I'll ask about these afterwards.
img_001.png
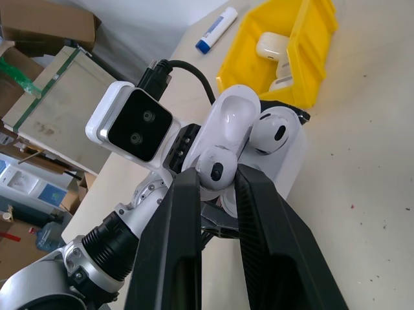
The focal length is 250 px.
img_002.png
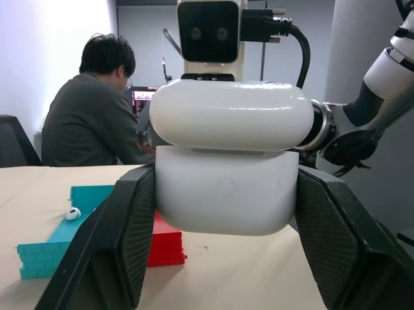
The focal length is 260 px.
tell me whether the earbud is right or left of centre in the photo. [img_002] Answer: left
